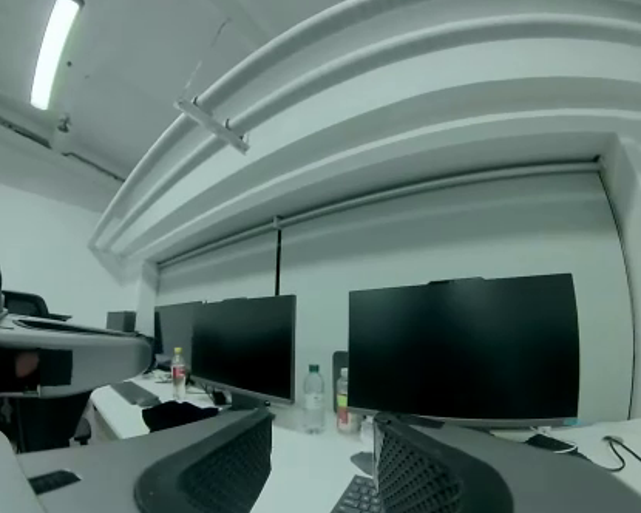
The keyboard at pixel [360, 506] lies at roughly 24.9cm from the camera.
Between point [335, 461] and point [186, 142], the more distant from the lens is point [186, 142].
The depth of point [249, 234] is 152.5cm.
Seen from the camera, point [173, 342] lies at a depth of 104.2cm.
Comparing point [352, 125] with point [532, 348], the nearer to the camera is point [532, 348].
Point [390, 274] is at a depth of 101.8cm.
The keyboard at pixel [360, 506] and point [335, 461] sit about 19.5cm from each other.
